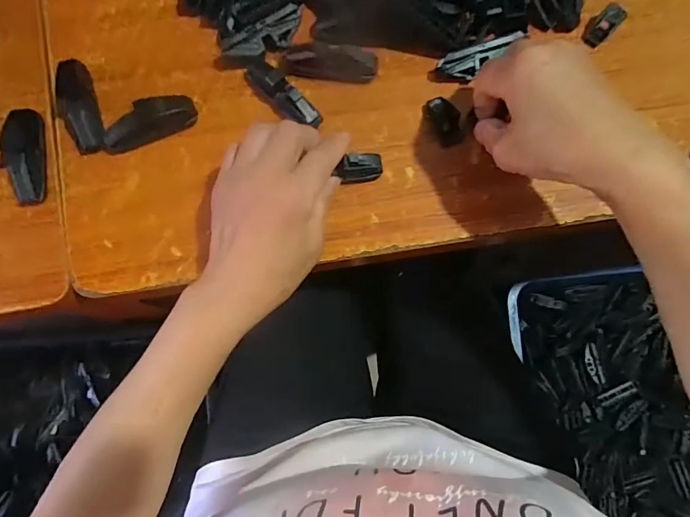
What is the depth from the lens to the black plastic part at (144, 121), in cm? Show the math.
Edges: (103, 137), (194, 103)
Real size across the line of sight ≈ 7.6 cm
Size in the image = √((194 - 103)² + (137 - 103)²) = 97 px
Focal length ≈ 430 px
Distance = focal length · real size / size in the image = 430 · 7.6 / 97 = 33.7 cm
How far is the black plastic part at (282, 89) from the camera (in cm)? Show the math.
Edges: (249, 63), (315, 128)
Real size across the line of sight ≈ 7.4 cm
Size in the image = √((315 - 249)² + (128 - 63)²) = 93 px
Distance = focal length · real size / size in the image = 430 · 7.4 / 93 = 34.2 cm
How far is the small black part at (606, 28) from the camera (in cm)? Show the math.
Edges: (621, 5), (584, 44)
Real size across the line of sight ≈ 4.6 cm
Size in the image = √((621 - 584)² + (44 - 5)²) = 54 px
Distance = focal length · real size / size in the image = 430 · 4.6 / 54 = 36.6 cm
